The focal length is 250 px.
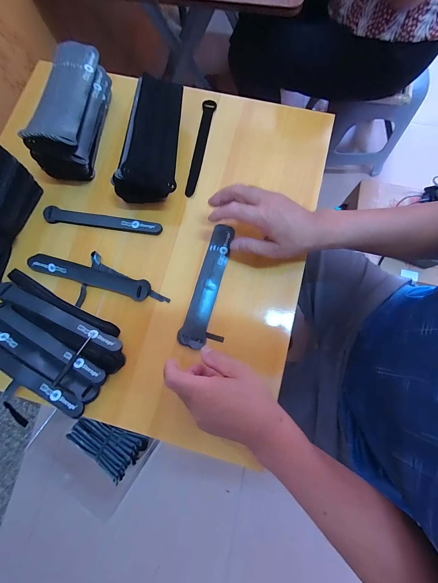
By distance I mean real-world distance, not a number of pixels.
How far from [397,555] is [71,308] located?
1.498 feet

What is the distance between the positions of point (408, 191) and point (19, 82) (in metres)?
1.005

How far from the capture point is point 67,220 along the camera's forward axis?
16.37 inches

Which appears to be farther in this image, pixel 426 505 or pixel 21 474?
pixel 21 474

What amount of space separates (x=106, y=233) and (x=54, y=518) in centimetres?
82.1

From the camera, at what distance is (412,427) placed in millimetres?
255

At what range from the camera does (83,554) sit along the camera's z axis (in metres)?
0.688

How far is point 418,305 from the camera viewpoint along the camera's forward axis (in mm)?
305

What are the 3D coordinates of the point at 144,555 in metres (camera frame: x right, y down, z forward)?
(-0.218, 0.768, 0.719)

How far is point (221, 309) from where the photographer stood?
89.1 centimetres

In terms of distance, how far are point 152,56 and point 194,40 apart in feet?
1.305

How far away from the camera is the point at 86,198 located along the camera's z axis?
0.445 metres

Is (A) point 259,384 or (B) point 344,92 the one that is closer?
(A) point 259,384

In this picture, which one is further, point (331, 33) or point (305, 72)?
point (305, 72)

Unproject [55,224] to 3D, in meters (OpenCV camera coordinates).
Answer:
(-0.278, -0.114, 0.420)

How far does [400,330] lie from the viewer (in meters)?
0.316

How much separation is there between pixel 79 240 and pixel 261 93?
68.8 centimetres

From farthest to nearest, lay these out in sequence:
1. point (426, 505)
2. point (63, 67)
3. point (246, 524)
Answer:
point (246, 524) → point (63, 67) → point (426, 505)

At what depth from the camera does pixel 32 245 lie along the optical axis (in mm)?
414

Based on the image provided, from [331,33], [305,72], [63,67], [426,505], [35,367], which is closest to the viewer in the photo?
[426,505]

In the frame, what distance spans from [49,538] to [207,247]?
2.979 feet

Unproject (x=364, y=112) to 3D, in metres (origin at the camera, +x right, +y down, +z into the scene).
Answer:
(0.424, -0.523, 0.722)

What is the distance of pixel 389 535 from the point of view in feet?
0.757
